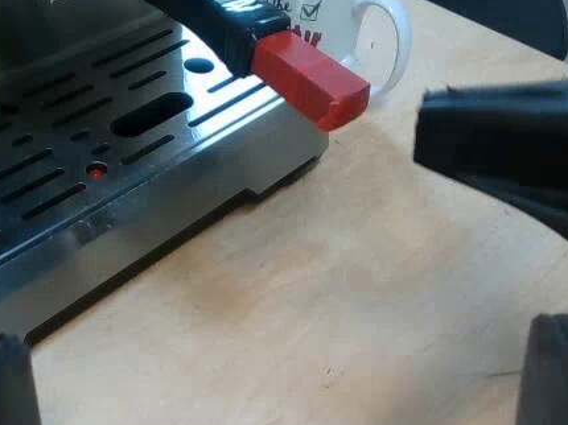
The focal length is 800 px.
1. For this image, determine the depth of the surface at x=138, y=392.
I'd estimate 37.2 centimetres.
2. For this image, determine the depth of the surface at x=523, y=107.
I'd estimate 24.0 centimetres.
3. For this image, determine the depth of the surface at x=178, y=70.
I'd estimate 47.5 centimetres.
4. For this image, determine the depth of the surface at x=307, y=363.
I'd estimate 39.9 centimetres.
